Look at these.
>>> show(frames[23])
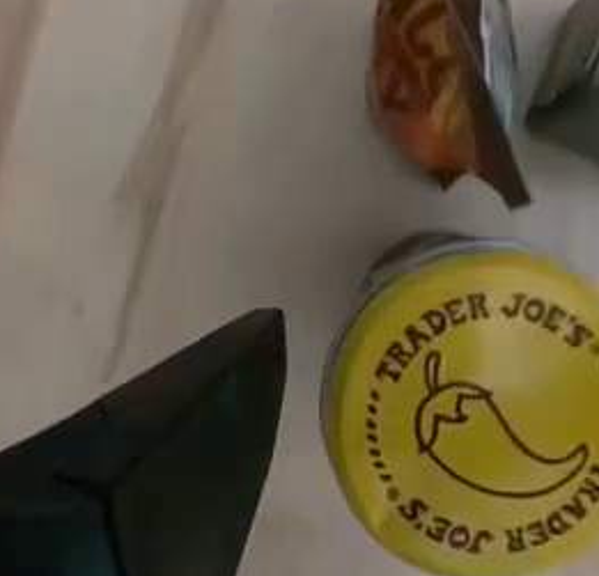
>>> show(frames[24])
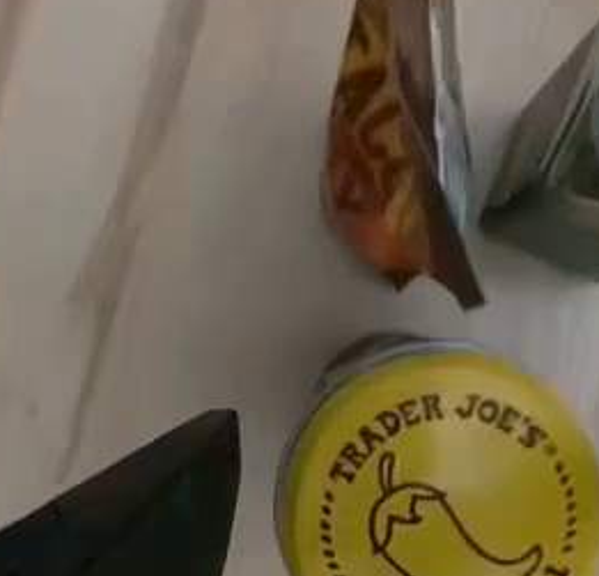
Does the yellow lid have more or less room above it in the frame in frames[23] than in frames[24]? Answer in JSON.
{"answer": "less"}
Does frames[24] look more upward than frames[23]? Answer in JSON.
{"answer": "yes"}
